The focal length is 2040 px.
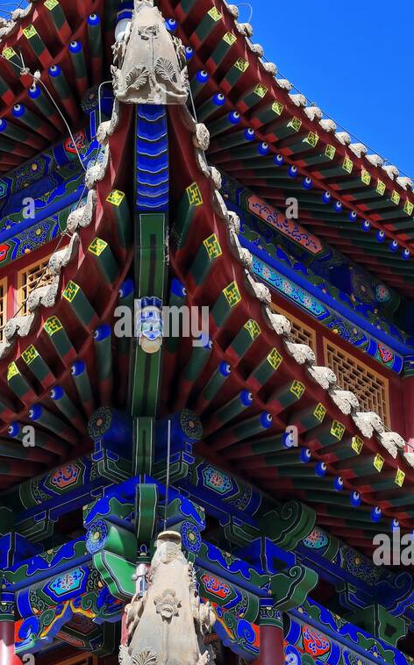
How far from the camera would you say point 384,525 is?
48.4 ft

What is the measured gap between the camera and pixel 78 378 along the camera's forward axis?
1340 centimetres

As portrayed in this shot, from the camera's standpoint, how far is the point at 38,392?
13427 millimetres

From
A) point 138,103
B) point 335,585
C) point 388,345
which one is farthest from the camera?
point 388,345

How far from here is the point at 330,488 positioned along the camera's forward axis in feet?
47.0

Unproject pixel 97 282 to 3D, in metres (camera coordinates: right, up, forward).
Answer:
(-0.70, 0.32, 13.10)

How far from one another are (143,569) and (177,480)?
882 mm

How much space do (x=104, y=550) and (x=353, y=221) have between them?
224 inches

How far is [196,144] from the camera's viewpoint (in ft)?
42.6

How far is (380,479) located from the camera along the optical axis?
14.1 m

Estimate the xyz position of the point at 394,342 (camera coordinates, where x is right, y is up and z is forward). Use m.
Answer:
(1.72, -0.09, 18.72)

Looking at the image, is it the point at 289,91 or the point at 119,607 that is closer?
the point at 119,607

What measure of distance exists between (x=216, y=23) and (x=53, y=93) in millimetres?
1577

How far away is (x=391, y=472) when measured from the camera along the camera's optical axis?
1410 centimetres

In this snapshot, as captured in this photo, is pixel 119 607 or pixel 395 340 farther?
pixel 395 340

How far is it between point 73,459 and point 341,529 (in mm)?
2128

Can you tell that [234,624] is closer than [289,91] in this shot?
Yes

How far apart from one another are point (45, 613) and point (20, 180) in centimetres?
473

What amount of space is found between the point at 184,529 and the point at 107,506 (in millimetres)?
565

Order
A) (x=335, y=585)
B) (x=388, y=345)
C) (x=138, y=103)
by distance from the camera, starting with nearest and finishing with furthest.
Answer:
(x=138, y=103)
(x=335, y=585)
(x=388, y=345)

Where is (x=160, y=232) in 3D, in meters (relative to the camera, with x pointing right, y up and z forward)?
(-0.30, 0.64, 13.07)

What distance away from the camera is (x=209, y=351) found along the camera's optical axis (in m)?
13.4

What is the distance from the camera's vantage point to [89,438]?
45.8ft
